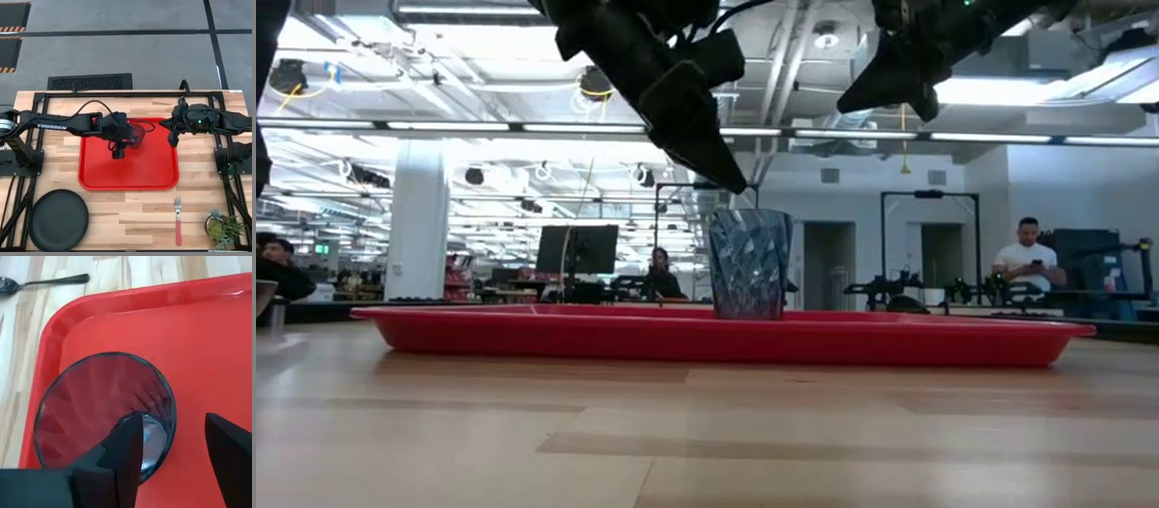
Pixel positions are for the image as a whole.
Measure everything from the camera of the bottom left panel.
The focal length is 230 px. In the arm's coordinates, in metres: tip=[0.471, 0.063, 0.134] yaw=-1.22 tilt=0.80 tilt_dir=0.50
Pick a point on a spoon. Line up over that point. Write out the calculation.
Spoon: pixel (4, 284)
Going straight down, the gripper lands at: (183, 459)
Error right in the image: about -0.268 m
Error up in the image: about 0.268 m
Image right, in the arm's axes = (cos(yaw), sin(yaw)) = (cos(-1.22), sin(-1.22)) = (0.344, -0.939)
Image up, in the arm's axes = (-sin(yaw), cos(yaw)) = (0.939, 0.344)
Move = error right * image right + error up * image up = -0.268 * (0.344, -0.939) + 0.268 * (0.939, 0.344) = (0.159, 0.344) m
Goal = tip + move = (0.471, 0.063) + (0.159, 0.344) = (0.630, 0.407) m
Length of the move = sqrt(0.159^2 + 0.344^2) = 0.379 m
Lined up before moving (within 0.02 m)? 0.379 >= 0.02, so no
